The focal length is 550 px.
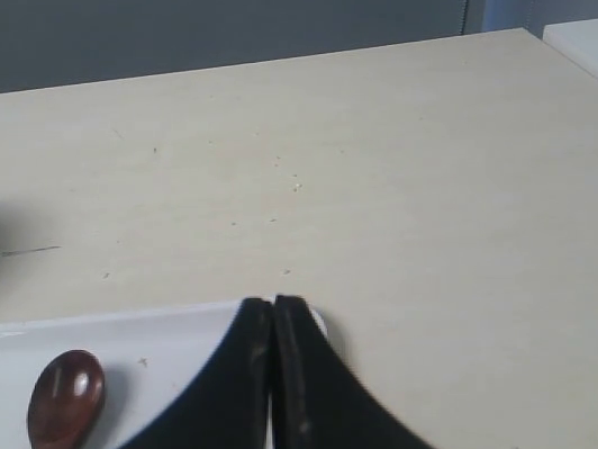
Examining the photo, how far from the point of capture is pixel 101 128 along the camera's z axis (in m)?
0.553

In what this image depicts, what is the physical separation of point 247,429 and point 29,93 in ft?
2.173

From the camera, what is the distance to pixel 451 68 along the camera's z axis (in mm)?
599

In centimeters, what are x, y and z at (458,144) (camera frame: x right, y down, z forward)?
(13.7, -6.9, 48.2)

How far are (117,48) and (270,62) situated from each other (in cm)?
34.8

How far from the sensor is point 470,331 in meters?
0.332

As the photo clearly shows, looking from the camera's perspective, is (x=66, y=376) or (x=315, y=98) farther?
(x=315, y=98)

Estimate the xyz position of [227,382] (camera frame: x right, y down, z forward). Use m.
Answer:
(-0.011, 0.023, 0.083)

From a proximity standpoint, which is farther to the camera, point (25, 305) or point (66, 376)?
point (25, 305)

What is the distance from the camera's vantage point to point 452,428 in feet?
0.945

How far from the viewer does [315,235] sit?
40.4cm

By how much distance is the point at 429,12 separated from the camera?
0.948 metres

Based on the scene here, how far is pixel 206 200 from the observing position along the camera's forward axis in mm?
446

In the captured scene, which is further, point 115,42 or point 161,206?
point 115,42

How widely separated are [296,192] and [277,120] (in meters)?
0.121

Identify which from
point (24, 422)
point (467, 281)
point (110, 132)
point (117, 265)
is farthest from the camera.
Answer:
point (110, 132)

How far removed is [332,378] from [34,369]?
29.7 cm

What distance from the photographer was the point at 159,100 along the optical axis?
0.592m

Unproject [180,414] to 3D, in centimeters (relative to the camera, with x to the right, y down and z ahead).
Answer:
(-1.6, 2.5, 7.4)

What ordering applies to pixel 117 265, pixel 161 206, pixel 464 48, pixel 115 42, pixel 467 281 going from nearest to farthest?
pixel 467 281
pixel 117 265
pixel 161 206
pixel 464 48
pixel 115 42

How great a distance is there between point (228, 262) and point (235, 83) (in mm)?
288

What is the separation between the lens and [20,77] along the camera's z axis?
0.861m

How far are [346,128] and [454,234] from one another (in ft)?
0.551
